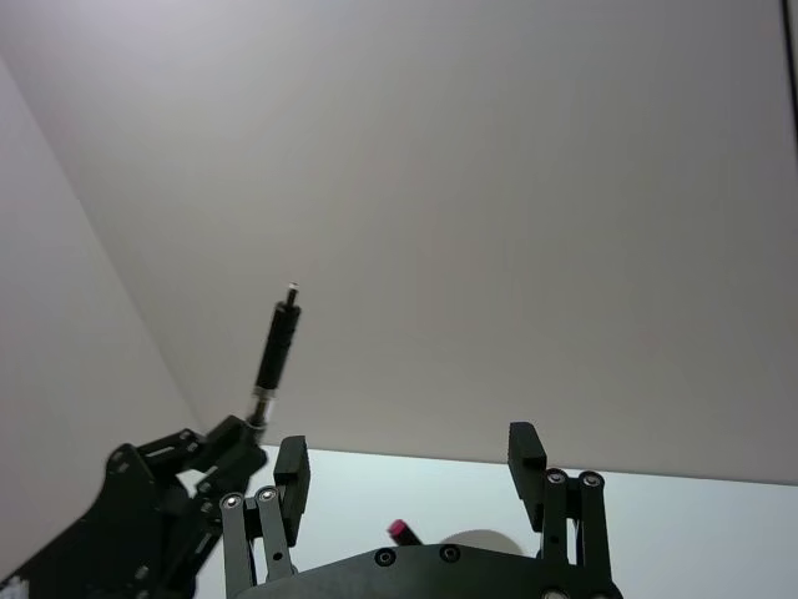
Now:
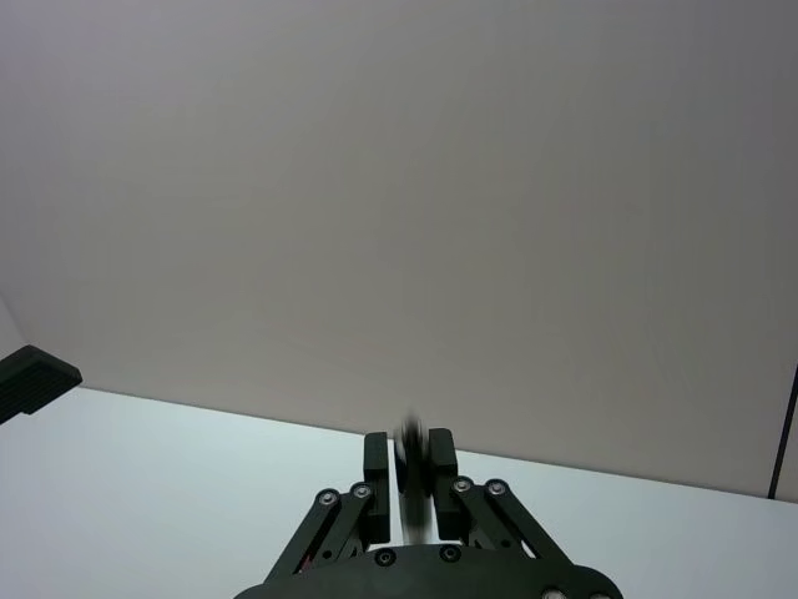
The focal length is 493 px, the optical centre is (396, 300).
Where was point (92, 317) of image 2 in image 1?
[234, 386]
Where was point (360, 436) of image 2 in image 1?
[454, 463]
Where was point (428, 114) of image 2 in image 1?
[459, 195]
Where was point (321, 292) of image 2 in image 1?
[403, 343]
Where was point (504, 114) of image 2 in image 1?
[515, 186]
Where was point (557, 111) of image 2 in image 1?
[555, 178]
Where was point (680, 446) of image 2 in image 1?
[734, 443]
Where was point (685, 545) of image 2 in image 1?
[748, 535]
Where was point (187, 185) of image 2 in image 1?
[294, 273]
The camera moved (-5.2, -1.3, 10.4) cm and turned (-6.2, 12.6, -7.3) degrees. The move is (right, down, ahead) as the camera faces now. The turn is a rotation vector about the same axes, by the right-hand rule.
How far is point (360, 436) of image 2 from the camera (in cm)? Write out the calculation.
In image 1: (454, 463)
Lens distortion: small
With the camera's turn undone = (454, 463) rotated by (6.2, -12.6, 7.3) degrees = (328, 405)
Shift in x = 328 - 360 = -32 px
Pixels from centre = 328 - 396 = -68 px
Depth = (focal length * move right - pixels from centre * move ahead) / shift = (493 * (-5.2) - (-68) * 10.4) / (-32) = (-2563.6 - (-707.2)) / (-32) = -1856.4 / (-32) = 58.0 cm
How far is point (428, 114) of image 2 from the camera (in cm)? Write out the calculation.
In image 1: (459, 195)
Lens distortion: small
With the camera's turn undone = (459, 195) rotated by (6.2, -12.6, 7.3) degrees = (367, 141)
Shift in x = 367 - 428 = -61 px
Pixels from centre = 367 - 396 = -29 px
Depth = (focal length * move right - pixels from centre * move ahead) / shift = (493 * (-5.2) - (-29) * 10.4) / (-61) = (-2563.6 - (-301.6)) / (-61) = -2262 / (-61) = 37.1 cm
